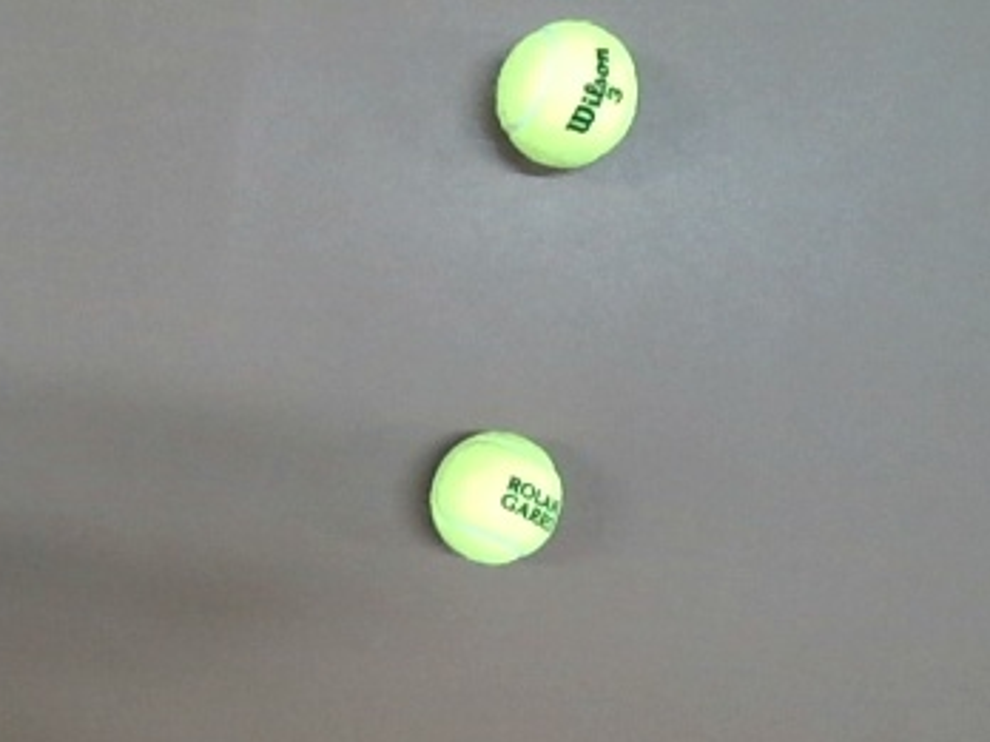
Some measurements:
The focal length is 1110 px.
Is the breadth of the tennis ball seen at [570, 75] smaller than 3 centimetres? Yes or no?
No
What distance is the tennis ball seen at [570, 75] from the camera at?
51.2 centimetres
